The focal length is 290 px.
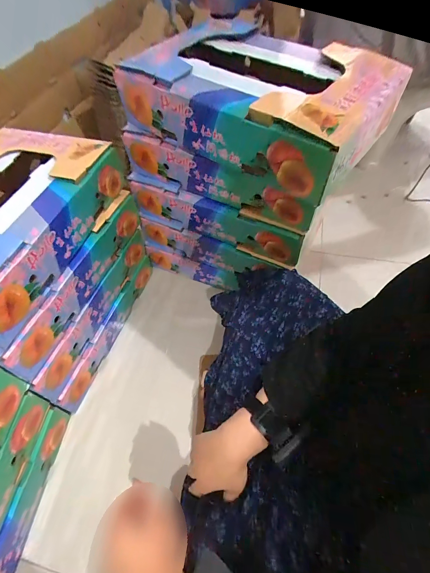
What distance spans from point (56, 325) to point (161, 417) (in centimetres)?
31.4

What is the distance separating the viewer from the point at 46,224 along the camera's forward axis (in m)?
0.45

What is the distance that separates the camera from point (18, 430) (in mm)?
496

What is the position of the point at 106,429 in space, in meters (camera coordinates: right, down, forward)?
(-0.237, 0.311, 0.643)

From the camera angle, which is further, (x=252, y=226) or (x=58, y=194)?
(x=252, y=226)

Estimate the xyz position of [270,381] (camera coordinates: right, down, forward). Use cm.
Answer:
(8.3, 14.1, 43.6)

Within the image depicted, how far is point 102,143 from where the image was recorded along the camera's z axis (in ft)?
1.80

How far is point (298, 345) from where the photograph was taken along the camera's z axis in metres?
0.43

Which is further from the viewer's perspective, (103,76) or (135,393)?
(103,76)

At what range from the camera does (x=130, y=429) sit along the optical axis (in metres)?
0.65

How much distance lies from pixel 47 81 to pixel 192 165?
68.5cm

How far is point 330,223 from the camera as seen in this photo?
0.92 meters

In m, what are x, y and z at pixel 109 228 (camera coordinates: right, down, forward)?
(-0.212, -0.117, 0.593)

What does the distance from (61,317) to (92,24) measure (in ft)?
2.93

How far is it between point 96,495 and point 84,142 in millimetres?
678

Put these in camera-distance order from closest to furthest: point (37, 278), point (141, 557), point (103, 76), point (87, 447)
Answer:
point (141, 557) → point (37, 278) → point (87, 447) → point (103, 76)

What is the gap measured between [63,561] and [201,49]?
912mm

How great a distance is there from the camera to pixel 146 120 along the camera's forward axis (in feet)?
1.71

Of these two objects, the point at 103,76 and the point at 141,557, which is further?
the point at 103,76

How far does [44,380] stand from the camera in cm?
51.4

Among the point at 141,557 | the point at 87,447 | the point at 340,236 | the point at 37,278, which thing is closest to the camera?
the point at 141,557

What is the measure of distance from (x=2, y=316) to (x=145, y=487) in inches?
12.31

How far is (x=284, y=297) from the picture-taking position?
0.47 metres
